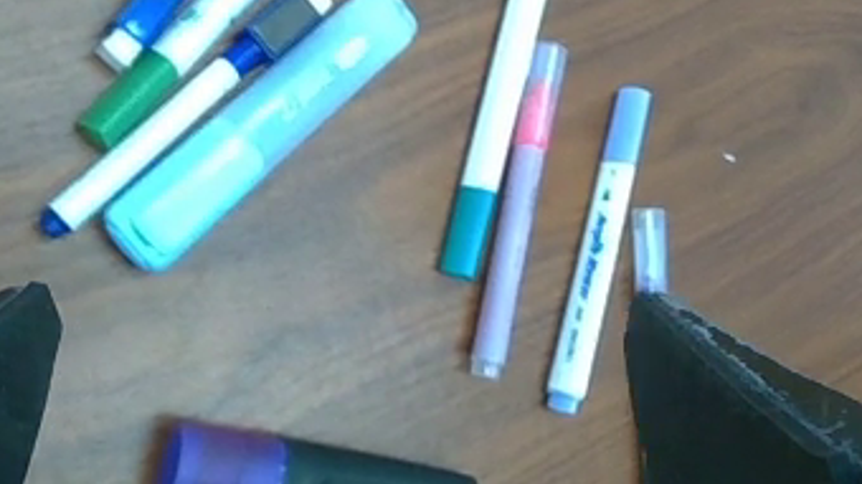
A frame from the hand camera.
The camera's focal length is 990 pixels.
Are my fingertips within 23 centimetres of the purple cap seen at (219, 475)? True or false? True.
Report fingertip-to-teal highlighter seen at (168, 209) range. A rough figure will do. Approximately 14 centimetres.
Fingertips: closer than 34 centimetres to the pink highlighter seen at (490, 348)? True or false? True.
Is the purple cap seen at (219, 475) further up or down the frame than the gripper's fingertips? Down.
